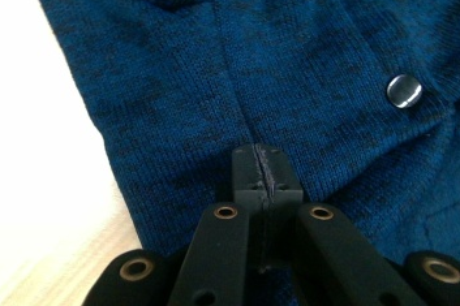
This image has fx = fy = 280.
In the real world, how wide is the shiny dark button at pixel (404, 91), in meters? 0.015 meters
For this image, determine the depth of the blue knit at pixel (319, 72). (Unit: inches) 4.9 inches
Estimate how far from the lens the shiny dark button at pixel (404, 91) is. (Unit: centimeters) 12.7 centimeters
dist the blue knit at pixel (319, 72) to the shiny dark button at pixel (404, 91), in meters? 0.040 meters
